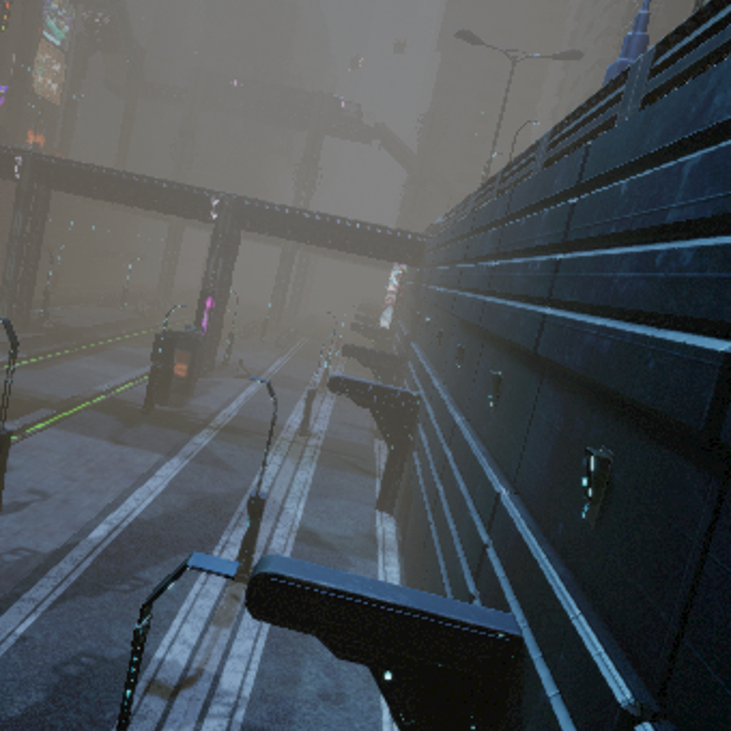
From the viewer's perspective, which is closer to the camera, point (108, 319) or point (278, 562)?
point (278, 562)

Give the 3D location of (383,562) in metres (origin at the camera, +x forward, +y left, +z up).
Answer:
(22.94, -0.47, -6.39)

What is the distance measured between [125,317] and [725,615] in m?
65.1

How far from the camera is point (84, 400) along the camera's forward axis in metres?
34.5

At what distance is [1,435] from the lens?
60.6 ft

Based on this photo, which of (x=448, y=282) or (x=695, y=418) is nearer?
(x=695, y=418)

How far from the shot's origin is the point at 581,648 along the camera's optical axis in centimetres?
745

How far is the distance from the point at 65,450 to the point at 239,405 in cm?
1489

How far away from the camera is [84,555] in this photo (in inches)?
715

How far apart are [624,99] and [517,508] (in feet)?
22.4

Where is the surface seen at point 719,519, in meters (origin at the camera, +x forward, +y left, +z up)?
(5.93, -2.81, -1.23)

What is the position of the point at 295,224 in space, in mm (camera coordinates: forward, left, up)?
(43002, 4600, 8966)

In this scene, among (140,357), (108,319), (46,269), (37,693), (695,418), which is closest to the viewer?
(695,418)

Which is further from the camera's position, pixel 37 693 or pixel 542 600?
pixel 37 693

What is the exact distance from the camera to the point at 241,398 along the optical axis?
4165 centimetres

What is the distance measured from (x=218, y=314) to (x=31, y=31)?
47.0 metres

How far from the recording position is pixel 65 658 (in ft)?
45.6

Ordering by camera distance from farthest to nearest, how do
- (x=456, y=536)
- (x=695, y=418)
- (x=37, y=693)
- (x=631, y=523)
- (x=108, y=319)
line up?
(x=108, y=319)
(x=456, y=536)
(x=37, y=693)
(x=631, y=523)
(x=695, y=418)

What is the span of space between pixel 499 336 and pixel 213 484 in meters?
14.9

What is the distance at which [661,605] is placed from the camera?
653 cm

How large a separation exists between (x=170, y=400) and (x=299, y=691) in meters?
24.3

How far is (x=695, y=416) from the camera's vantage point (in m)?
6.20

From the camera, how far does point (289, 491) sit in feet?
90.1
